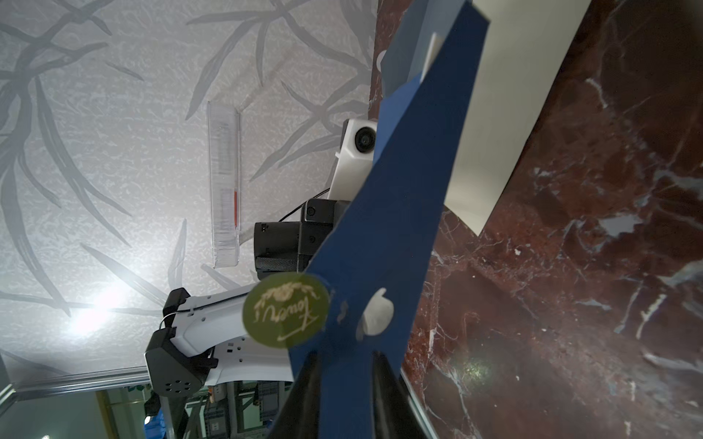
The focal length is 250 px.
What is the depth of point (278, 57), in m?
0.61
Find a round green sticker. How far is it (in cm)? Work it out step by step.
Location: (286, 304)
Endpoints: (243, 307), (327, 313)
Span in the image = √((327 − 243)² + (313 − 307)²) = 84 px
Physical span ≈ 2.9 cm
Depth = focal length × physical span / span in the image = 250 × 2.9 / 84 = 8.6 cm
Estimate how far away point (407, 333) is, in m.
0.12
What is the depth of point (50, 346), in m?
0.67
